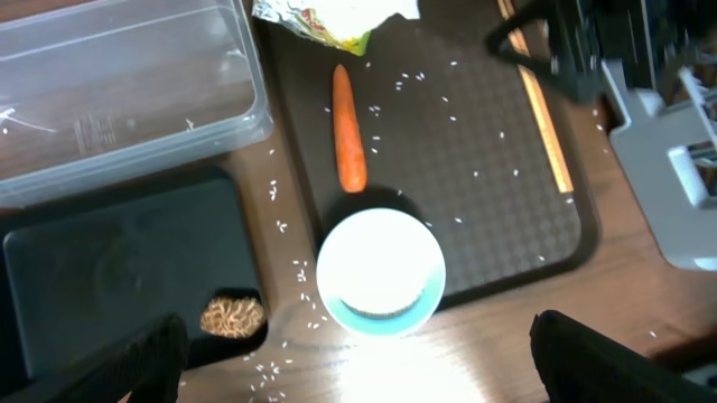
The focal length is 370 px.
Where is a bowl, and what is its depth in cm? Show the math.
Location: (379, 242)
Opposite edges: (317, 272), (445, 272)
Apparent size = 445 - 317 = 128 px
Actual size ~ 11.9 cm
Depth = focal length * actual size / apparent size = 370 * 11.9 / 128 = 34.4 cm
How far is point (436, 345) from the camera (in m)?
0.382
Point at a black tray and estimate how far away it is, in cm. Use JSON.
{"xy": [123, 255], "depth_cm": 37.7}
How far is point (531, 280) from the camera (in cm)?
38.6
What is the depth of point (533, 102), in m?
0.400
